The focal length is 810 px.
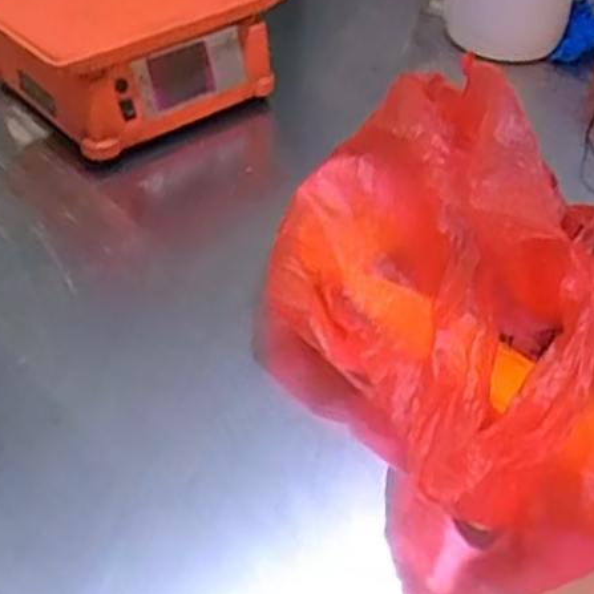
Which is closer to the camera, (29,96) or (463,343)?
(463,343)

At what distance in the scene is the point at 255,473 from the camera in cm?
56.7

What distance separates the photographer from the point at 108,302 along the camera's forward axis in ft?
2.322

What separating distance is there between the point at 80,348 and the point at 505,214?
349 mm

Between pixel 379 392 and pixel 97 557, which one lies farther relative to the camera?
pixel 379 392

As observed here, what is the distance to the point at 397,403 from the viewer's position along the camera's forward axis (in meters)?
0.575

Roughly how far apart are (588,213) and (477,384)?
0.799ft

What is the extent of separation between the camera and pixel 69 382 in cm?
62.7

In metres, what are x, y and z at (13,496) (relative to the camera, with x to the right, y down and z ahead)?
(-0.191, 0.135, 0.552)

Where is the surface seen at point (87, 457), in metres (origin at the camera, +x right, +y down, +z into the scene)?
(-0.148, 0.114, 0.576)

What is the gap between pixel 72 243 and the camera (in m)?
0.764

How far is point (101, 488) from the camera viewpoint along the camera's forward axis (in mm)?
558

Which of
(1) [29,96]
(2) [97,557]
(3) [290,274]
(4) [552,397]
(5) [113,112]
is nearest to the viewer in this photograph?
(4) [552,397]

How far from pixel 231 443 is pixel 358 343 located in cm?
12.6

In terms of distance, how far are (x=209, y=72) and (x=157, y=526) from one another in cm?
53.6

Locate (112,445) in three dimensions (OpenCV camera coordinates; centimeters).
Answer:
(-13.2, 10.6, 58.2)

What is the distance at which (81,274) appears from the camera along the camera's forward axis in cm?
73.0

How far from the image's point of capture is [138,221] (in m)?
0.798

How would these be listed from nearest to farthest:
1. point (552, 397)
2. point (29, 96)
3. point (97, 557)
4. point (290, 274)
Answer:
point (552, 397) → point (97, 557) → point (290, 274) → point (29, 96)

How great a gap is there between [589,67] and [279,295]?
2.088 ft

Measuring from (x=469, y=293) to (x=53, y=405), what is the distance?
0.317 m

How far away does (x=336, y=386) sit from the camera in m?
0.622
